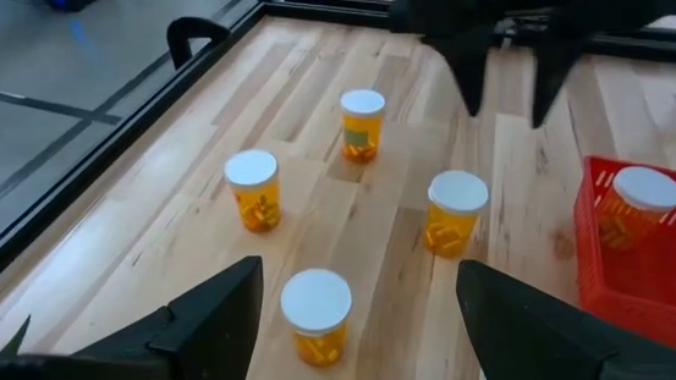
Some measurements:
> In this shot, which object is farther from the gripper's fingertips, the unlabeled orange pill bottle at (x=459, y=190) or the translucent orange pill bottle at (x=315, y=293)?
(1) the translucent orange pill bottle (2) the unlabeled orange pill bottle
2
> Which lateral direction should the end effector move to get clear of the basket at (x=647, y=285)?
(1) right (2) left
2
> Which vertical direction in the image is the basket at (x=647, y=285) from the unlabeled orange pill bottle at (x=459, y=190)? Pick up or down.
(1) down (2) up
1
